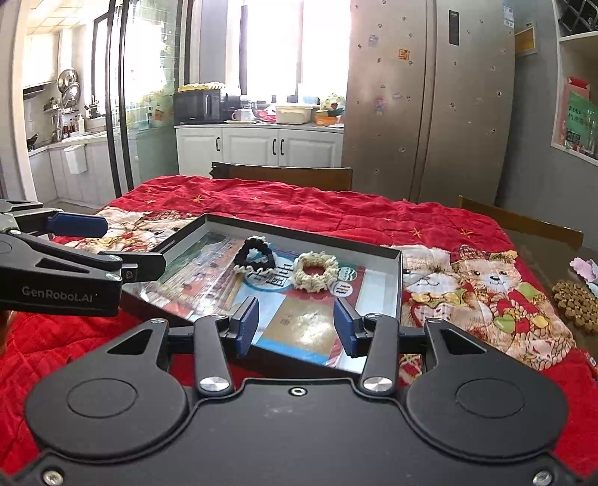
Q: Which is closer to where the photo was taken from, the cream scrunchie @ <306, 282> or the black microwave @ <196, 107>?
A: cream scrunchie
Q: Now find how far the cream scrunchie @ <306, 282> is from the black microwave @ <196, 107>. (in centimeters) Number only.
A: 204.0
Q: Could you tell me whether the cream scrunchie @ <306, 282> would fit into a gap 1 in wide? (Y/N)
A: N
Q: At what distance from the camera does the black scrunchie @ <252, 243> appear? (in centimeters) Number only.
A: 38.4
